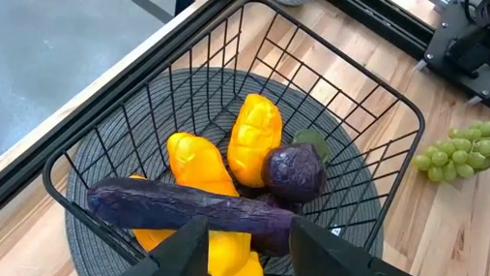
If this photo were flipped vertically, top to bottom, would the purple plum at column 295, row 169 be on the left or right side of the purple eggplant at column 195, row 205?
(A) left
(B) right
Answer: B
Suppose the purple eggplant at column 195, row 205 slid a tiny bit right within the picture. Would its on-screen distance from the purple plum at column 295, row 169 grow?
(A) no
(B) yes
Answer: A
